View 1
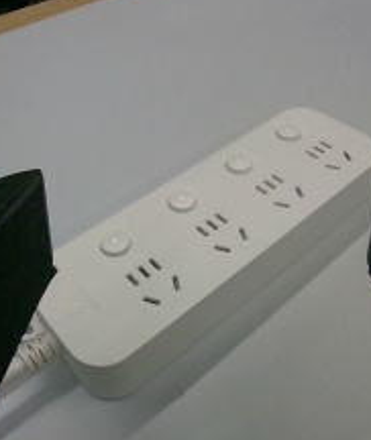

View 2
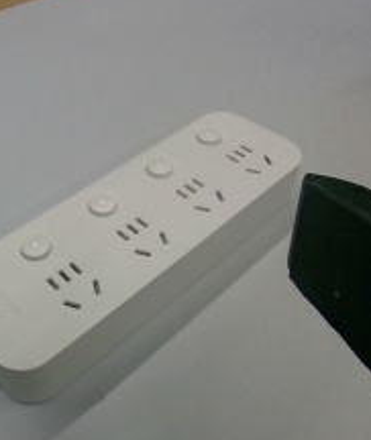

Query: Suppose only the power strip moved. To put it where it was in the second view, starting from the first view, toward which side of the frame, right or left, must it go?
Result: left
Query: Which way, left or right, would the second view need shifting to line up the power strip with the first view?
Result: right
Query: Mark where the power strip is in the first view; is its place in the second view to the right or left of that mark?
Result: left
